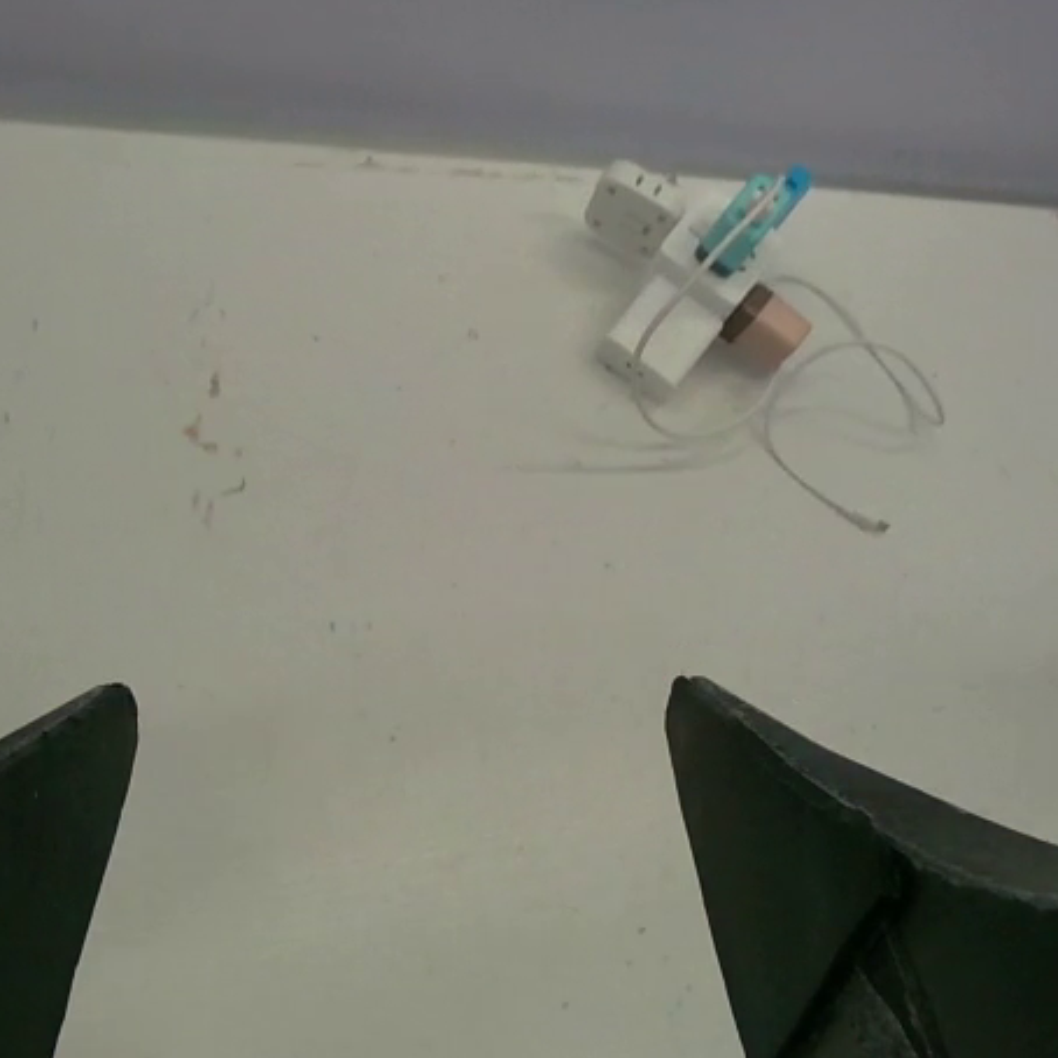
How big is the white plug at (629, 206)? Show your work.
Actual span ≈ 5.3 cm
Opposite edges: (597, 187), (669, 231)
Apparent span = √((669 - 597)² + (231 - 187)²) = 84 px
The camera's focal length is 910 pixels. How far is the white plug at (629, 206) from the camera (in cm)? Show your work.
Depth = focal length · actual span / apparent span = 910 · 5.3 / 84 = 57.4 cm
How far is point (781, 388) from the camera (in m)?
0.605
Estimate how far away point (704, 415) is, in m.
0.577
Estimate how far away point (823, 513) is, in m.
0.563
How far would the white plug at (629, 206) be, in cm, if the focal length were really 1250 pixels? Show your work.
Depth = focal length · actual span / apparent span = 1250 · 5.3 / 84 = 78.9 cm
